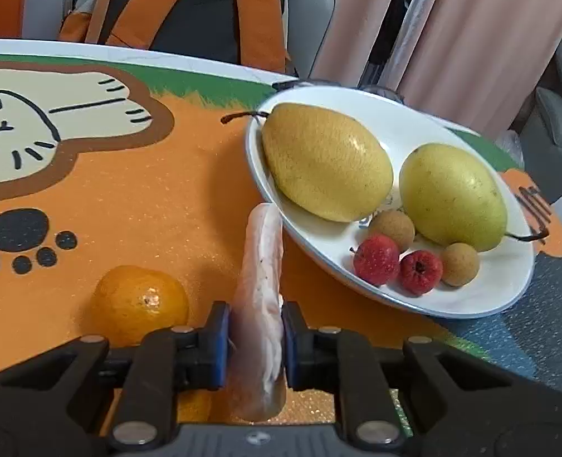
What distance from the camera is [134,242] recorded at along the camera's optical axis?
8.33 inches

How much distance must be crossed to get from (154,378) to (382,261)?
0.157m

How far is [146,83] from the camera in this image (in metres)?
0.322

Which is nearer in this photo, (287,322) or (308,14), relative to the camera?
(287,322)

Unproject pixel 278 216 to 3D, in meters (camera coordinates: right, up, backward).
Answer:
(-0.001, 0.005, -0.170)

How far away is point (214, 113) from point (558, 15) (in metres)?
1.891

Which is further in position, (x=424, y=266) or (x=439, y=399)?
(x=424, y=266)

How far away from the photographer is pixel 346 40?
1.434 m

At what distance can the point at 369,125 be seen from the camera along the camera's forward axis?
0.319m

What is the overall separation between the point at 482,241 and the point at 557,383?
0.388ft

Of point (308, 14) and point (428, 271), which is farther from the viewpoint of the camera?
point (308, 14)

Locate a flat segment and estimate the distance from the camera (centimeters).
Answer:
(261, 287), 14.0 centimeters

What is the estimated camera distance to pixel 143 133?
0.275 m

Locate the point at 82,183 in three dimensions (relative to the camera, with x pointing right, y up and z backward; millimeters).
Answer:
(-119, 27, -228)

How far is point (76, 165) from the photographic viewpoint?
0.236 meters

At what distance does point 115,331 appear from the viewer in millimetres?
150

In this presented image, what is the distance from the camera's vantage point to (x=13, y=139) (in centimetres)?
23.4

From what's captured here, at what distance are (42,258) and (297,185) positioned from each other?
14.1cm
